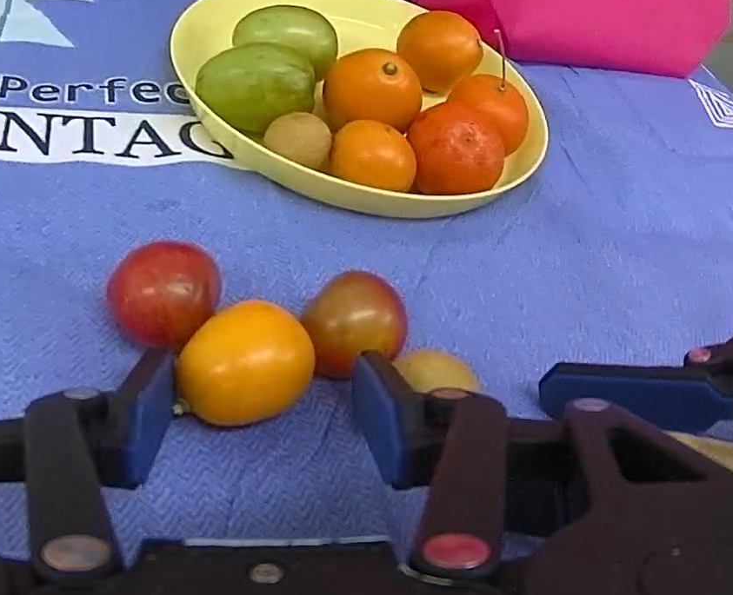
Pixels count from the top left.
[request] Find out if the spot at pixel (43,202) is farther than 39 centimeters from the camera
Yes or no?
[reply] No.
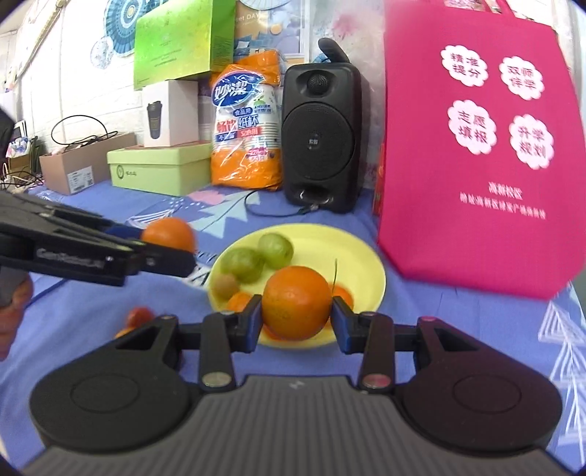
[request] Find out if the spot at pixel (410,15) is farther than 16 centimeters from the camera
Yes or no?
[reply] Yes.
